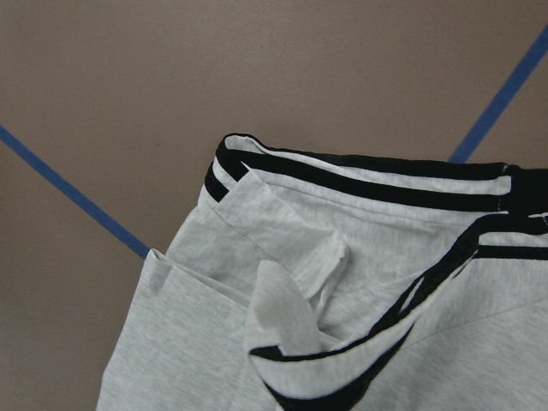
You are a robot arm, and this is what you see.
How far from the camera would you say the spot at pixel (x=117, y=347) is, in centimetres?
30.6
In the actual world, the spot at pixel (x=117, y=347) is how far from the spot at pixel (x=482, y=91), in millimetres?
319
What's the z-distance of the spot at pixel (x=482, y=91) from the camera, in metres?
0.256
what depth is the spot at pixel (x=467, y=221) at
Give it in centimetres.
25.5
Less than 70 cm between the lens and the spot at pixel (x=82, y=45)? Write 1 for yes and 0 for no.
1
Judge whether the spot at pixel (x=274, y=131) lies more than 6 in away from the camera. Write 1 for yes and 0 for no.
1
